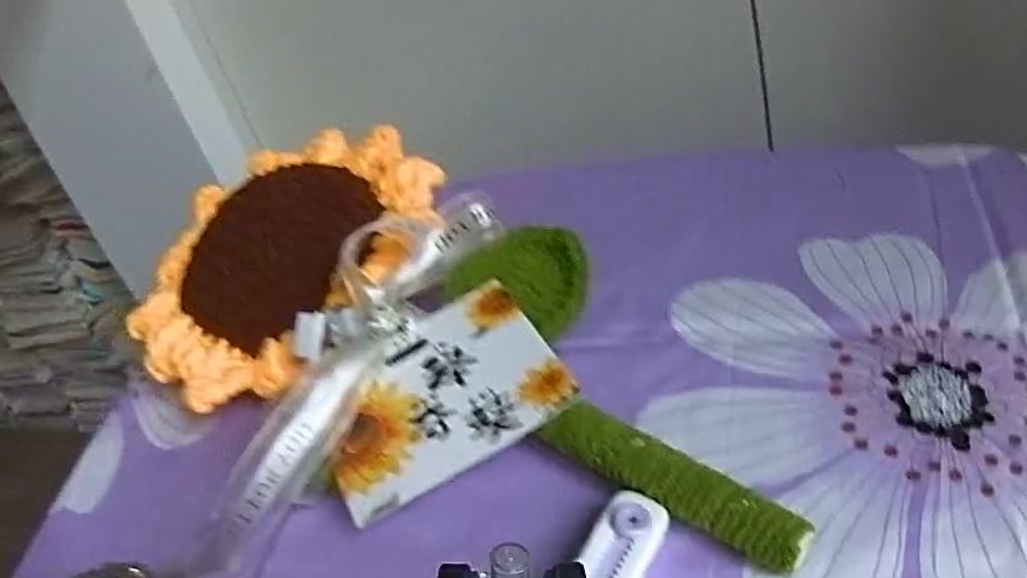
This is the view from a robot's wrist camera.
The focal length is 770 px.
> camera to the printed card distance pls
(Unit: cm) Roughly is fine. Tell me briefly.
Maybe 33 centimetres.
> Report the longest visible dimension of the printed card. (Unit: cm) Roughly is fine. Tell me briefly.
It comes to about 11 centimetres.
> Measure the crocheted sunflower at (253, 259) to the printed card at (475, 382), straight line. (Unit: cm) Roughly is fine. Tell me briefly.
Just about 15 centimetres.
